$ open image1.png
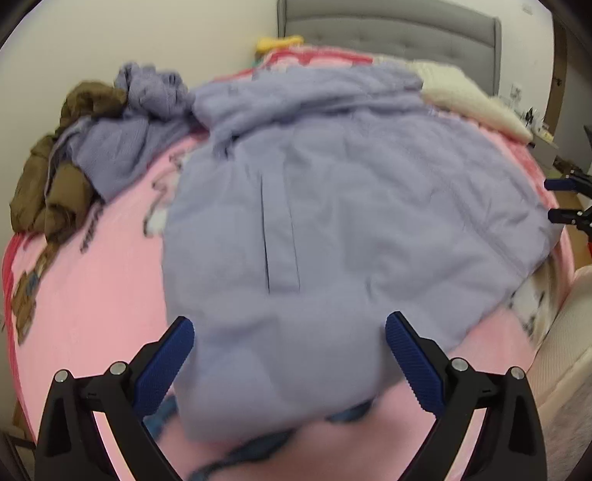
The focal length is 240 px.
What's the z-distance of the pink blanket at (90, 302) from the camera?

18.1 cm

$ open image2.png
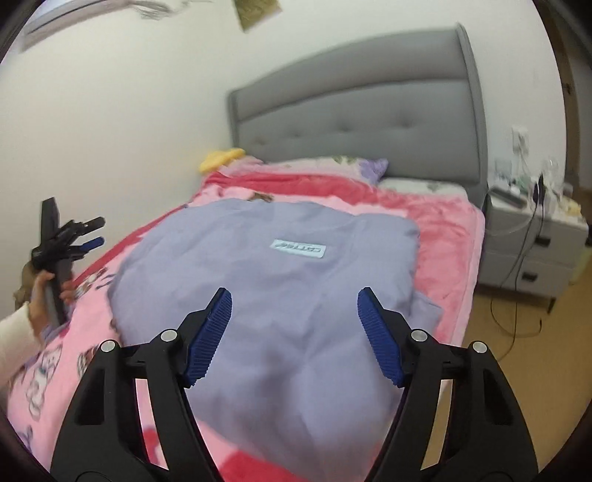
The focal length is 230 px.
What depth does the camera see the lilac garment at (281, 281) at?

18.9 cm

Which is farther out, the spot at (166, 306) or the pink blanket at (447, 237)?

the pink blanket at (447, 237)

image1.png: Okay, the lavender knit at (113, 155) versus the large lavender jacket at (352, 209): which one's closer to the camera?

the large lavender jacket

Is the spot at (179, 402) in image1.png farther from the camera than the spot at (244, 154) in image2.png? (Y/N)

N

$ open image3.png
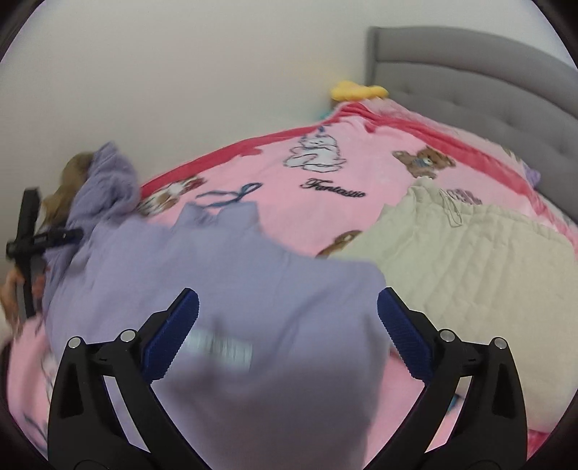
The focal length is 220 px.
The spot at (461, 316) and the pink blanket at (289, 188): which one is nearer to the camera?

the spot at (461, 316)

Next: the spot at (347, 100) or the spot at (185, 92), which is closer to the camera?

the spot at (185, 92)

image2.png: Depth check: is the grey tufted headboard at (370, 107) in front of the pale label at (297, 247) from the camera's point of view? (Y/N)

N

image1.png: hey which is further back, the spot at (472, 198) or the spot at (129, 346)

the spot at (472, 198)

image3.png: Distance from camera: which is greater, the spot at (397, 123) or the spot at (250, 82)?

the spot at (250, 82)

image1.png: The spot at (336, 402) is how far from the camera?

10.3 cm

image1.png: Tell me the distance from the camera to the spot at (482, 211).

19.1 cm

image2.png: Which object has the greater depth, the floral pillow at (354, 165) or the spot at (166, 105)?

the spot at (166, 105)

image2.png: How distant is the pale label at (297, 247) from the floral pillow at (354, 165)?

72.8 cm

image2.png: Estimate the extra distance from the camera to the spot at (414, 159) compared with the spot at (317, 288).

60.8 cm

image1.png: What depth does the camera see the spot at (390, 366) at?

11.1 cm

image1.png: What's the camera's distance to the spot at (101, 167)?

28.7 cm

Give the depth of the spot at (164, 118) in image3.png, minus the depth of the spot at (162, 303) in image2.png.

58.6 cm

